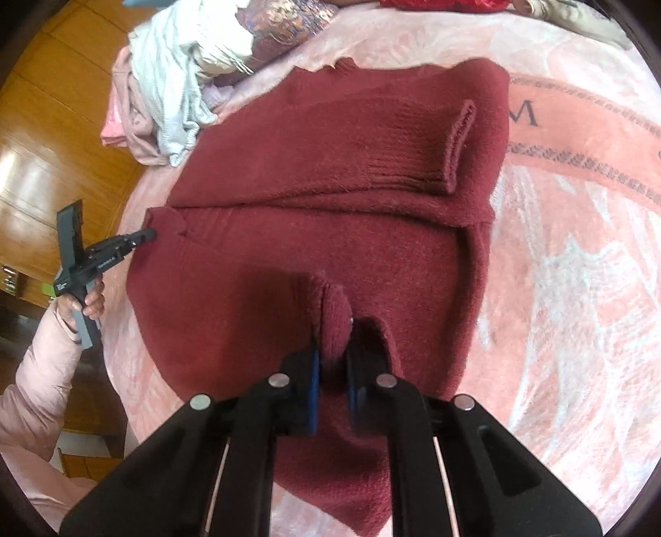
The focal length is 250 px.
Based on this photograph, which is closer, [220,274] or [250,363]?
[250,363]

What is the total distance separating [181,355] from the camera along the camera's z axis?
212 mm

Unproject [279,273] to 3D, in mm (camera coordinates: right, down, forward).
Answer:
(-39, 2, 190)

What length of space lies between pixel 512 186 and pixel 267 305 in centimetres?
19.7

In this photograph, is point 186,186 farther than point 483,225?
Yes

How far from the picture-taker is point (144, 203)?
532mm

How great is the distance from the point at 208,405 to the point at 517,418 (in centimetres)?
15.2

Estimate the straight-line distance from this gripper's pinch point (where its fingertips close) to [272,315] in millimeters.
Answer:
64

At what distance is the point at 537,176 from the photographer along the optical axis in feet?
0.410

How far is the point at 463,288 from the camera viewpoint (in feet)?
0.423

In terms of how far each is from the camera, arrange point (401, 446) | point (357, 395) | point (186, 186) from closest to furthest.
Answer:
1. point (401, 446)
2. point (357, 395)
3. point (186, 186)

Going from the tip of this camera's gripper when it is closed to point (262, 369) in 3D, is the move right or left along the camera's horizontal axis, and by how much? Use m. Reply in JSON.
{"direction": "left", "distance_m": 0.051}

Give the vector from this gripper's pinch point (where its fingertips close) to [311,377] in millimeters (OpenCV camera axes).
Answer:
(-8, 0, -47)

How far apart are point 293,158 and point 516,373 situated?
0.239 meters

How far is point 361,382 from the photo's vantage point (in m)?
0.078

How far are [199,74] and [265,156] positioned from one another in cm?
36.7

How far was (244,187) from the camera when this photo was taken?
0.789ft

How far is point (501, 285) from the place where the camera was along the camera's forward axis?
12.5cm

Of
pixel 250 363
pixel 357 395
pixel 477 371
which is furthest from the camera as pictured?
pixel 250 363

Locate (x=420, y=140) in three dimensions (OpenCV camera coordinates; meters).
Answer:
(0.062, -0.090, 0.150)

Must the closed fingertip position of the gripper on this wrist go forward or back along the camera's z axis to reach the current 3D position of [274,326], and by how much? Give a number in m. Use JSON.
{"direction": "forward", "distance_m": 0.043}

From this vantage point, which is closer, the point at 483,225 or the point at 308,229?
the point at 483,225

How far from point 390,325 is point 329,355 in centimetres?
5.0

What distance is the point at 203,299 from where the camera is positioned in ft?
0.725

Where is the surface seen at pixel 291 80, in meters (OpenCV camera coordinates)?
(-0.061, -0.290, 0.302)

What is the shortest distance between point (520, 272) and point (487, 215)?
0.132 feet

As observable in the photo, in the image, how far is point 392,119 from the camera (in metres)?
0.170
